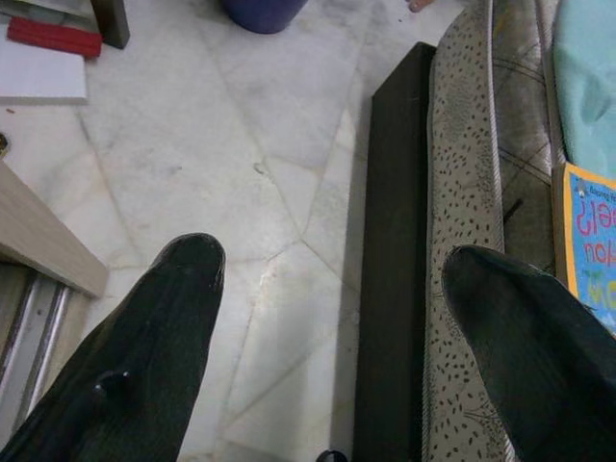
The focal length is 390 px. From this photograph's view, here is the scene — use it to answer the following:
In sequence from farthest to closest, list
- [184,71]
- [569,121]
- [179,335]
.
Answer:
1. [184,71]
2. [569,121]
3. [179,335]

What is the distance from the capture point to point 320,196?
0.832m

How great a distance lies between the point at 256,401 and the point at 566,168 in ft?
1.915

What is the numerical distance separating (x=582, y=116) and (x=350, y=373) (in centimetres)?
56.4

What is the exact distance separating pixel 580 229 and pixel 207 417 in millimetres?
602

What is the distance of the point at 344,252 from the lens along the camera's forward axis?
32.15 inches

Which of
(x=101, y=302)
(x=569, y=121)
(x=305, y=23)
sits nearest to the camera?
(x=569, y=121)

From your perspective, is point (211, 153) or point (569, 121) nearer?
point (569, 121)

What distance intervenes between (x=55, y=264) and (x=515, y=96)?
22.76 inches

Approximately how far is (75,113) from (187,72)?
22.9 centimetres

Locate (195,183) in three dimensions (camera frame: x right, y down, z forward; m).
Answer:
(-0.219, -0.088, 0.753)

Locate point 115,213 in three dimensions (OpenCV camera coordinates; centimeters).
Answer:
(-34.2, -2.9, 68.8)

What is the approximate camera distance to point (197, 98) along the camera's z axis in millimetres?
805

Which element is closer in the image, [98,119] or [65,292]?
[65,292]

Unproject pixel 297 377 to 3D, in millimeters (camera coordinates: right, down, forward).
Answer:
(-22, 273, 721)

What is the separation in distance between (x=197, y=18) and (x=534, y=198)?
0.772 metres

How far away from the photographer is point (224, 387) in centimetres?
67.2

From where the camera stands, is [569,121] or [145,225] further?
[145,225]

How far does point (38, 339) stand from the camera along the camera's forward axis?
0.517 meters

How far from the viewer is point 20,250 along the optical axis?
0.305 meters

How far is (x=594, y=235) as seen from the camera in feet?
1.371

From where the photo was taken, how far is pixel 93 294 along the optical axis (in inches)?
22.83

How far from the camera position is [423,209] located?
25.20 inches
